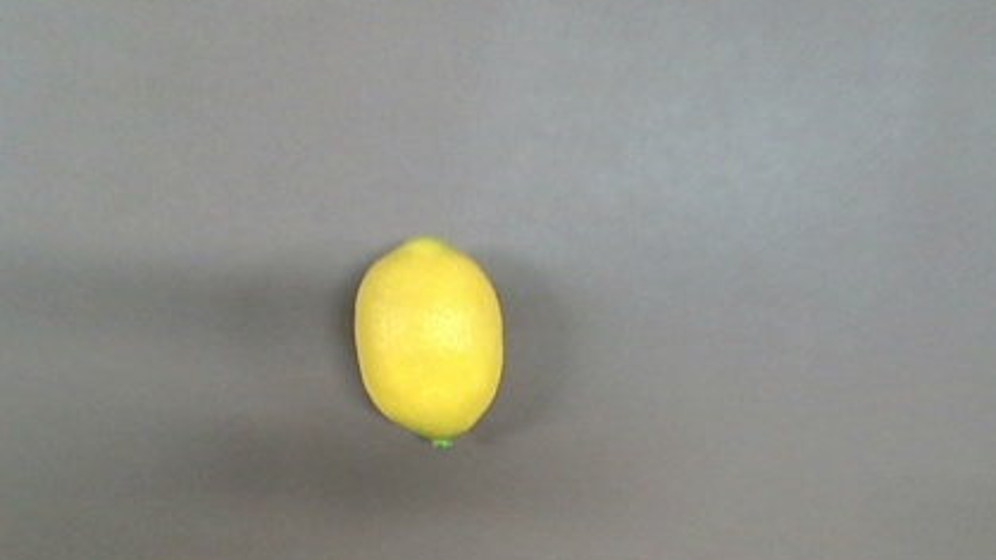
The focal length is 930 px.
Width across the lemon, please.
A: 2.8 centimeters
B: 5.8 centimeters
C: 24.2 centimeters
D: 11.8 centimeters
B

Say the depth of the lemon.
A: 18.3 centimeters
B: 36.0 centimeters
B

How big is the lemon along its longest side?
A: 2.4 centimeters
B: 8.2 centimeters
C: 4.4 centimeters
B

